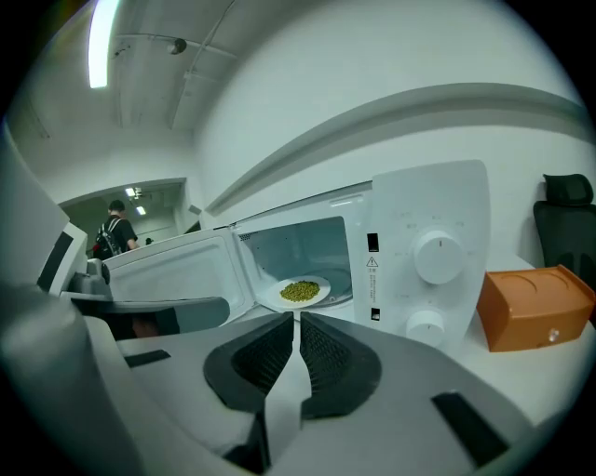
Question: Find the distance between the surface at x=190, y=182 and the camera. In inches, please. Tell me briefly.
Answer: Close to 75.8 inches.

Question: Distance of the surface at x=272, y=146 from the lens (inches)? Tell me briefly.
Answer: The camera is 35.2 inches from the surface at x=272, y=146.

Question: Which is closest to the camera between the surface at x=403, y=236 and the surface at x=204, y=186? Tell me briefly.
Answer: The surface at x=403, y=236.

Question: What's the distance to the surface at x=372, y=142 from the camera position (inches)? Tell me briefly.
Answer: Around 25.2 inches.

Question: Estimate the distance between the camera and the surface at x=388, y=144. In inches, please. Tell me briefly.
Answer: 23.4 inches, roughly.

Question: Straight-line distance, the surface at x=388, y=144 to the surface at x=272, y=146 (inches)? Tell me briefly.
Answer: Around 29.7 inches.

